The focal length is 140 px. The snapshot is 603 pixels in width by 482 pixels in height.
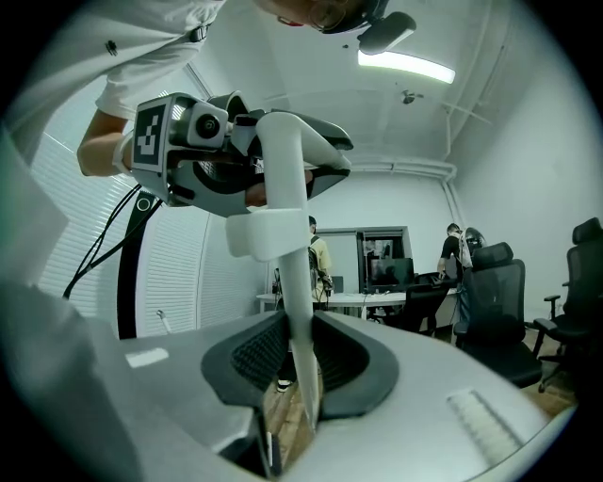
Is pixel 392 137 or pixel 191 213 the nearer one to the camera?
pixel 191 213

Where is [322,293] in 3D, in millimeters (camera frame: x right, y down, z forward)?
(215, 503, 1320)

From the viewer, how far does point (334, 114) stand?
1913 millimetres

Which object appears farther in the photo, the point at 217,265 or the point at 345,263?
the point at 345,263

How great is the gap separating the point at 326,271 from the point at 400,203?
1.955 m

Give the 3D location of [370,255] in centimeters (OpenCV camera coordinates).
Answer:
(119.7, 24.4, 227.1)

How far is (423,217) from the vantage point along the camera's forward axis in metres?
2.011

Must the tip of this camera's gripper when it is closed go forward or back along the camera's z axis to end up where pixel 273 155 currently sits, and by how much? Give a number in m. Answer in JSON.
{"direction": "back", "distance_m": 0.026}

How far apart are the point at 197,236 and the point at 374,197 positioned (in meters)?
2.567

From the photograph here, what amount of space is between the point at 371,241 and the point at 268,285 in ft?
6.109

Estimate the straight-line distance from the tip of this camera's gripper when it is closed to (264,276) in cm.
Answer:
190.7

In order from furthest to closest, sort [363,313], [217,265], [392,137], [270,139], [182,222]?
[392,137], [363,313], [217,265], [182,222], [270,139]

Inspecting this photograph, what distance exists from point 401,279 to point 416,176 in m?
2.084

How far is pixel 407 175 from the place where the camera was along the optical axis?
2.232 meters

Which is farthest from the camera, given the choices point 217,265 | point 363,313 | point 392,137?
point 392,137

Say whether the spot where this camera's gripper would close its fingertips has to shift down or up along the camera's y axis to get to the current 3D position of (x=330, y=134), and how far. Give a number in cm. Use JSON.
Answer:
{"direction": "up", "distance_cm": 15.3}

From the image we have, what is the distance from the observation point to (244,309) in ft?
4.540

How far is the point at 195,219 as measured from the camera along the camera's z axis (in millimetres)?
868

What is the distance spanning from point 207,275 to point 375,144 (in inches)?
133.64

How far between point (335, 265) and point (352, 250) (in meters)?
0.380

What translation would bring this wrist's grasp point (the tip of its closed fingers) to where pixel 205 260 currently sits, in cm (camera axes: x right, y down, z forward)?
(-69.5, 8.8, 83.2)

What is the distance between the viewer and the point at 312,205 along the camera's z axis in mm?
2448

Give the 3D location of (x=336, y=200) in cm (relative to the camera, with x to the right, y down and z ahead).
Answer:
(63.5, -72.2, 238.7)

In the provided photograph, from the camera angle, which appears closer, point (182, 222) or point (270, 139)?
point (270, 139)

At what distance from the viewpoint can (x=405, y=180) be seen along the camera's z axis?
2222 millimetres

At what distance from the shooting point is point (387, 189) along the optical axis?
2.249m

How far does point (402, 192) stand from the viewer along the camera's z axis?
2.186 meters
